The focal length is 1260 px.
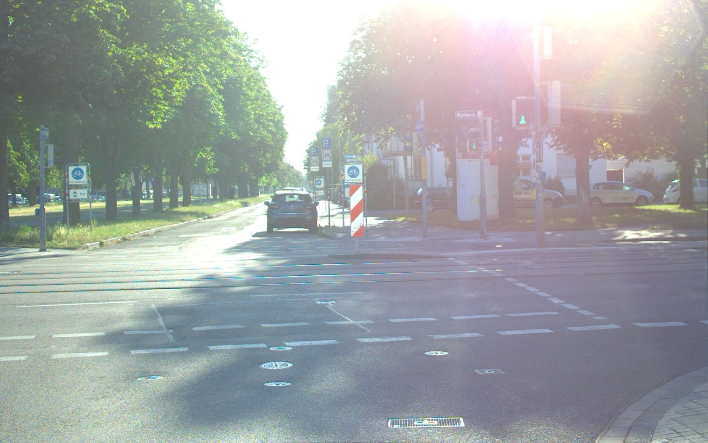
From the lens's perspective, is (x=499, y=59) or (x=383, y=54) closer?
(x=499, y=59)

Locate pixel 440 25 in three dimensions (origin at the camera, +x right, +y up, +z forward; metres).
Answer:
(3.06, 6.54, 43.51)

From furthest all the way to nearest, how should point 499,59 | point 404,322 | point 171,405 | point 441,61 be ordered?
point 441,61 → point 499,59 → point 404,322 → point 171,405

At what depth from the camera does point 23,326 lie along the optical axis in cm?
1369

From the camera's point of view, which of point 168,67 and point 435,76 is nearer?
point 435,76

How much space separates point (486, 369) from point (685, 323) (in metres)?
3.39

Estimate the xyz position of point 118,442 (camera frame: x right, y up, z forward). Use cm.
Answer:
(-142, -137, 774)

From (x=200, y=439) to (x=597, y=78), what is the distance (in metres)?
29.0

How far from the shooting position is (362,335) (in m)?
12.4

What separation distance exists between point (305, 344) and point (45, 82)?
31.8 m

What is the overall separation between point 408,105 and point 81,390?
3706cm

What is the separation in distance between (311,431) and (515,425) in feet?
4.38

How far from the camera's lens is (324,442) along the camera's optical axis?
7674 millimetres

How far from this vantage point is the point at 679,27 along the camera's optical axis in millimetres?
35889

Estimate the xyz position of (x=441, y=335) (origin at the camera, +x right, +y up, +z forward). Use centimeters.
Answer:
(88, -115, 1231)

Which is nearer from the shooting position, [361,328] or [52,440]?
[52,440]

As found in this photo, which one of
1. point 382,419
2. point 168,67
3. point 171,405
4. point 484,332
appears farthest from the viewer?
point 168,67

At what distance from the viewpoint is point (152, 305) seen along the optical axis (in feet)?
51.4

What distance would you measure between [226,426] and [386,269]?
41.7ft

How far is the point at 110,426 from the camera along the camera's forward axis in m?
8.24

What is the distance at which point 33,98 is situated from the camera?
137ft

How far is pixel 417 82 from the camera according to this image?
149 feet

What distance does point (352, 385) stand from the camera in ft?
31.7
